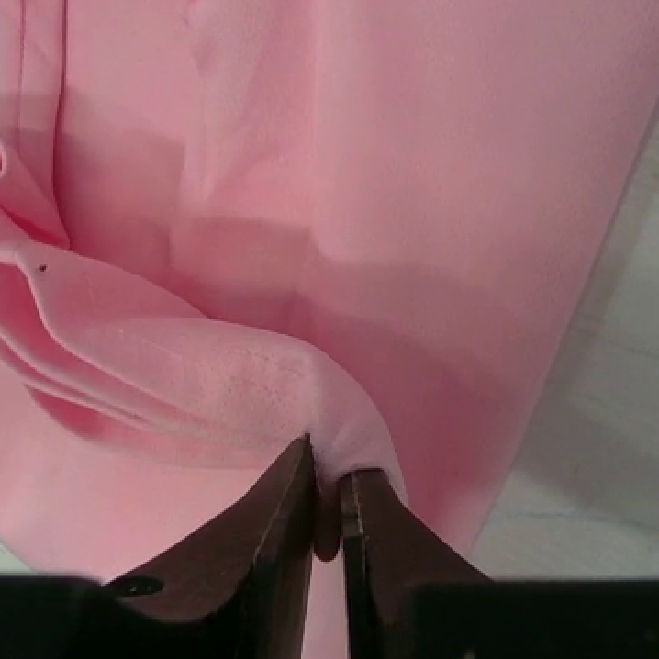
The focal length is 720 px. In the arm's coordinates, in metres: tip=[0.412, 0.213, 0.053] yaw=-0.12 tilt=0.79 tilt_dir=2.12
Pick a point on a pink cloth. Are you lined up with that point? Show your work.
Pink cloth: pixel (267, 184)
Spot straight below the gripper: (396, 418)
Error right in the image ≈ -0.038 m
Error up in the image ≈ 0.054 m
Image right, in the arm's axes = (cos(yaw), sin(yaw)) = (cos(-0.12), sin(-0.12)) = (0.993, -0.120)
Image up, in the arm's axes = (-sin(yaw), cos(yaw)) = (0.120, 0.993)
Move = error right × image right + error up × image up = -0.038 × (0.993, -0.120) + 0.054 × (0.120, 0.993) = (-0.031, 0.058) m
Target = tip + move = (0.412, 0.213) + (-0.031, 0.058) = (0.381, 0.271) m
Distance to move = √((-0.031)² + 0.058²) = 0.066 m
Lined up (within 0.02 m)? 0.066 ≥ 0.02, so no
